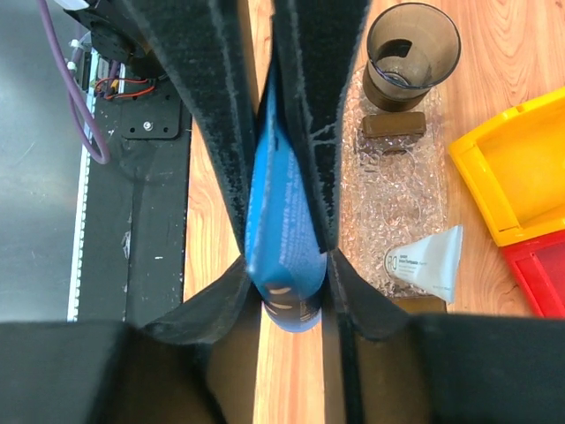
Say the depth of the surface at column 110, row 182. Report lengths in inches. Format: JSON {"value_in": 17.5}
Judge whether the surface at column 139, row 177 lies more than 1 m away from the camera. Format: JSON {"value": false}
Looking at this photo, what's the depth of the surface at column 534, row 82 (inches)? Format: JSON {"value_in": 17.0}
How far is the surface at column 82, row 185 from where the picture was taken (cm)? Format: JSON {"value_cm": 44.7}
